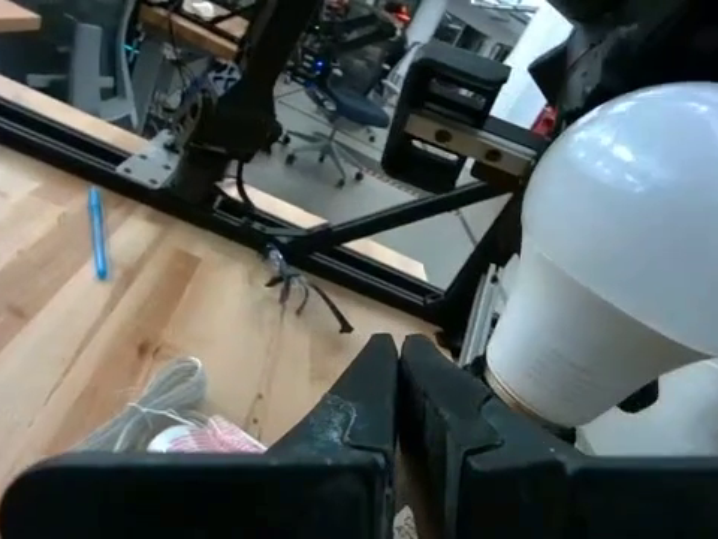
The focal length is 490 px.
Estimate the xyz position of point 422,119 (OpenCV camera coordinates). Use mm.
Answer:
(24, -56, 183)

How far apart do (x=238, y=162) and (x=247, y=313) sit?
22.2cm

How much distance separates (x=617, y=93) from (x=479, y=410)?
0.151 m

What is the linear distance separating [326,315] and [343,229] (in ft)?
0.349

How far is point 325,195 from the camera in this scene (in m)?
3.188

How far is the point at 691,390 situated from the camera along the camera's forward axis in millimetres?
3450

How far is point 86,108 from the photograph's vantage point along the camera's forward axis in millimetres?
1408

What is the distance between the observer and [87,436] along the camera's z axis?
0.296 m

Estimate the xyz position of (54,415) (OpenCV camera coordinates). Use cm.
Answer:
(-19.1, 9.1, 29.8)

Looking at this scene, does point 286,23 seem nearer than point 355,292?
Yes

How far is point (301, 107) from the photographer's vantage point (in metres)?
3.686

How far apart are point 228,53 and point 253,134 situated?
147.6 centimetres

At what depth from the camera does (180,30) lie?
1777 mm

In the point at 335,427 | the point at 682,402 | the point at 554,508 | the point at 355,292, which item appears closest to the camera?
the point at 554,508

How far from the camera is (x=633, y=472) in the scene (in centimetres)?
3.5

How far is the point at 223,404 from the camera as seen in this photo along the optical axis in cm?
37.0

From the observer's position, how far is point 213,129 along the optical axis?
51.4cm

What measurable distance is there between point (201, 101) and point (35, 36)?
107.3cm

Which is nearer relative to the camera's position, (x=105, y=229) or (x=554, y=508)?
(x=554, y=508)

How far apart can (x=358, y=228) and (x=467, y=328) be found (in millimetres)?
185

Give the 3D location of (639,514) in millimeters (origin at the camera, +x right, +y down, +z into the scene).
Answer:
(21, 18, 35)

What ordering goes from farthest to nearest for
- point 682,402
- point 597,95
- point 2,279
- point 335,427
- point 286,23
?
point 682,402, point 286,23, point 2,279, point 597,95, point 335,427

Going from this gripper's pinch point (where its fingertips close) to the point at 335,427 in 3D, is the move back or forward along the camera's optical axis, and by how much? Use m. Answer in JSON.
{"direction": "back", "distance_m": 0.045}

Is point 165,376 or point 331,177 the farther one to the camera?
point 331,177

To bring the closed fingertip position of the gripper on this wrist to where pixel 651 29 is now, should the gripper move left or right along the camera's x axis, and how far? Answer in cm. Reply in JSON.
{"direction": "right", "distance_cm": 8.7}

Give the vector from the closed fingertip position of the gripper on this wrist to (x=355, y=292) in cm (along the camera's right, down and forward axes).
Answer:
(-1.4, 0.9, 50.5)

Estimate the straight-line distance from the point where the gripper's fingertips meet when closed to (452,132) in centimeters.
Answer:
10.5
